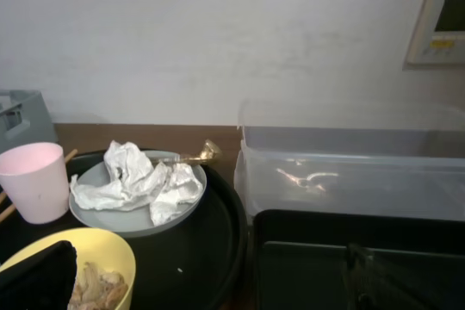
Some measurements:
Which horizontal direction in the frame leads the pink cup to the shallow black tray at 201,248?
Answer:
right
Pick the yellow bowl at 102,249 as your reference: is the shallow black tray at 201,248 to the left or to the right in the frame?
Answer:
right
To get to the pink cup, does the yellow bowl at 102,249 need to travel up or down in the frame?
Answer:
up
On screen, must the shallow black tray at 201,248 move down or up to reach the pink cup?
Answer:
up
